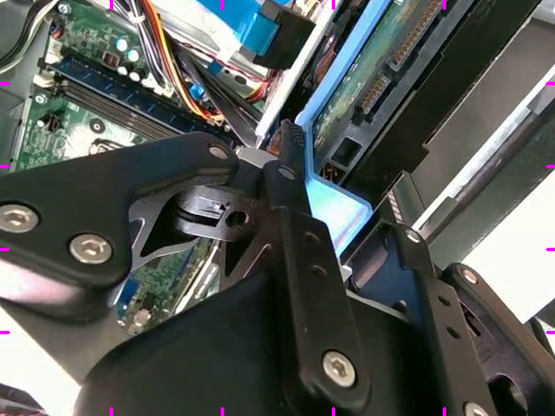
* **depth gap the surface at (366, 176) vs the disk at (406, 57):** 2.1 centimetres
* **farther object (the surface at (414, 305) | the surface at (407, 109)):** The surface at (407, 109)
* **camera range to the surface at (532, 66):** 16.3 centimetres
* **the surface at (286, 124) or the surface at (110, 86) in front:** The surface at (286, 124)
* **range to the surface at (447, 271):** 12.0 centimetres
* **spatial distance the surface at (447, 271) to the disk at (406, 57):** 6.4 centimetres
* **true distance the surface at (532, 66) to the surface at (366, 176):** 9.1 centimetres
